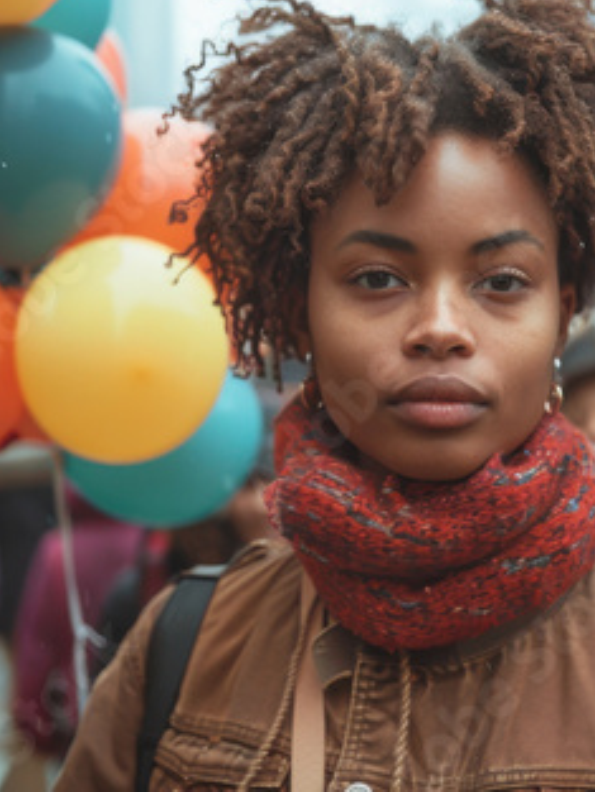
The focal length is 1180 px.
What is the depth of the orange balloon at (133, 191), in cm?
218.9
